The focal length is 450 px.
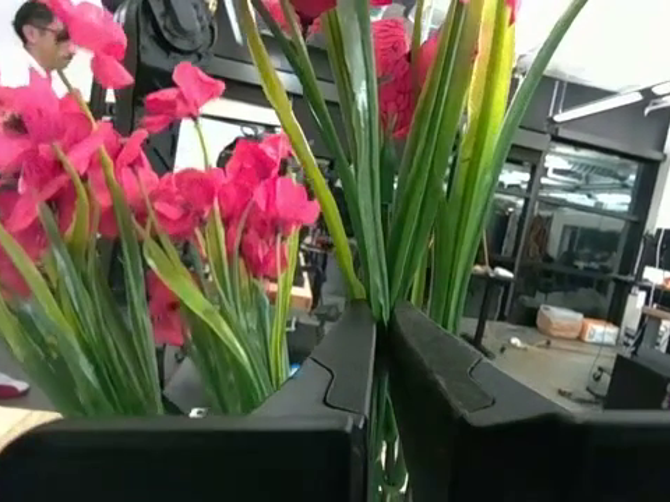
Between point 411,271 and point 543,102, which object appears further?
point 543,102

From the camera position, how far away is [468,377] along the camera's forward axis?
68 millimetres

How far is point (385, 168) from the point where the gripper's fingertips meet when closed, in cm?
3.9

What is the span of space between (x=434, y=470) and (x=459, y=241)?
0.059m

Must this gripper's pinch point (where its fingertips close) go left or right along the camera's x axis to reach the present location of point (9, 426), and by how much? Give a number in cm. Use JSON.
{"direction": "left", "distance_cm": 33.9}

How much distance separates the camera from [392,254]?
0.367ft

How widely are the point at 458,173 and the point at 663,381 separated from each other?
3.227 m

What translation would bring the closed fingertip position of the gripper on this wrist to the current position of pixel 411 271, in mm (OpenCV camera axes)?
(6, -12, 3)

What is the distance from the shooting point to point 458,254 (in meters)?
0.115

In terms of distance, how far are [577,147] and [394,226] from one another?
17.233 feet

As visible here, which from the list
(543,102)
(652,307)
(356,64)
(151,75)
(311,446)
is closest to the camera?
(311,446)

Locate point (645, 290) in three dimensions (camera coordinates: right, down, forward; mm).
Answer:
(2345, 299, 3331)

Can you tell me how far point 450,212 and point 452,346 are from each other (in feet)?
0.149

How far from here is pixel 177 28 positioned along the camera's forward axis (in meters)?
0.305

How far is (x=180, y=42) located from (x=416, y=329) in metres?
0.297

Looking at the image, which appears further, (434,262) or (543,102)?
(543,102)

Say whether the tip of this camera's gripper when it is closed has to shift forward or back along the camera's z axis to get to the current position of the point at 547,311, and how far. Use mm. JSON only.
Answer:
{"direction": "forward", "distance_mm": 4646}

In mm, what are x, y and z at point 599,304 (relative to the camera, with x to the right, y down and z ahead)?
(2815, 570, 4719)

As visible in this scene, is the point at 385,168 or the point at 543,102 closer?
the point at 385,168

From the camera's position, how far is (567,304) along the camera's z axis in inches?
187.07

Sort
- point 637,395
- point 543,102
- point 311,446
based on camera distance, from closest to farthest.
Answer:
point 311,446 → point 637,395 → point 543,102

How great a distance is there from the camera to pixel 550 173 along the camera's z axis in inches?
181.75

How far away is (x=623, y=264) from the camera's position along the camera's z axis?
4.703m

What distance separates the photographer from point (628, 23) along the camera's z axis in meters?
3.215

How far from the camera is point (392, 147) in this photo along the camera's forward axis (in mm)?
116

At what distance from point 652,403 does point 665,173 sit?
296.4cm

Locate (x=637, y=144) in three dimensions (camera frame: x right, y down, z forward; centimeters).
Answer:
(314.4, -111.2, 457.2)
